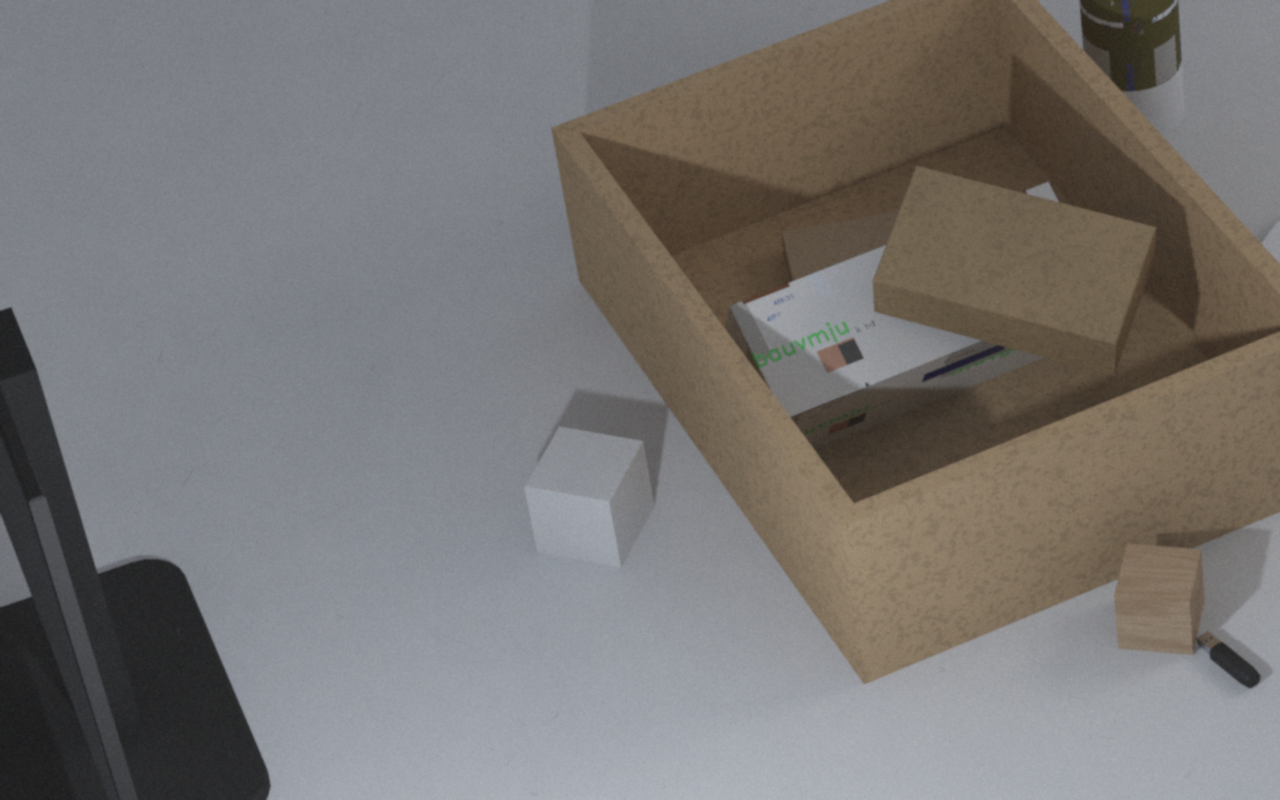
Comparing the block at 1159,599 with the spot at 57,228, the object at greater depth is the spot at 57,228.
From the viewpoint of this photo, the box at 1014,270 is 2.41 metres away.
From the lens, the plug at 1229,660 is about 2.31 metres away.
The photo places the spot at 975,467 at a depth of 2.29 metres.
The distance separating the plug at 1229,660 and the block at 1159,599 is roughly 0.05 metres.
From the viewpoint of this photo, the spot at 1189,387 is 2.32 metres away.
